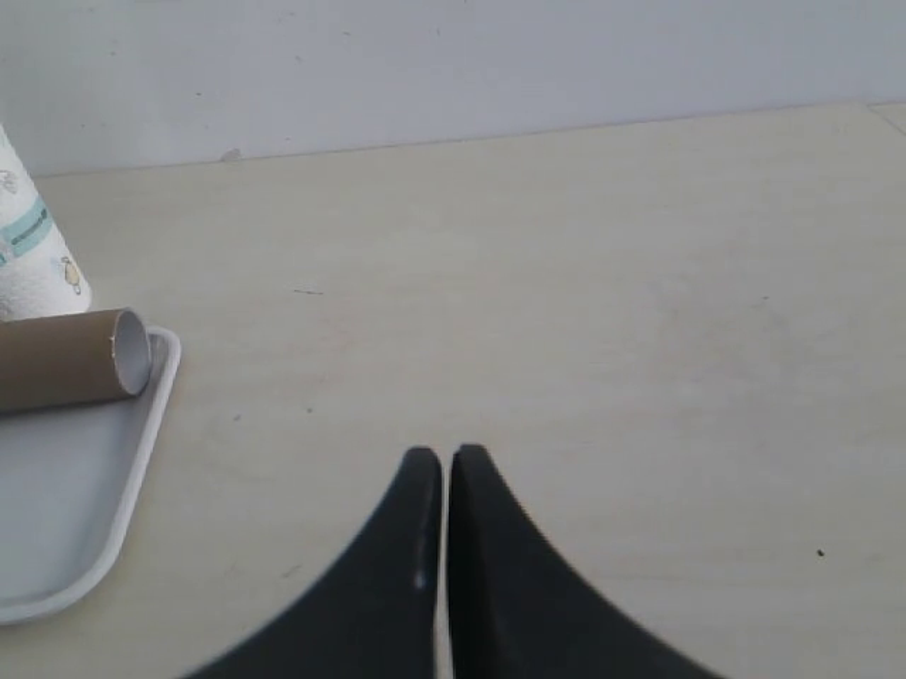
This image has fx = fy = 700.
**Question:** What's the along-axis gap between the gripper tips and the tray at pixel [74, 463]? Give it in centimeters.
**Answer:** 21.2 cm

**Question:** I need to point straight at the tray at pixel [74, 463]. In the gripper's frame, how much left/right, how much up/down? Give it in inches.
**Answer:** Left: 7.5 in, down: 5.0 in

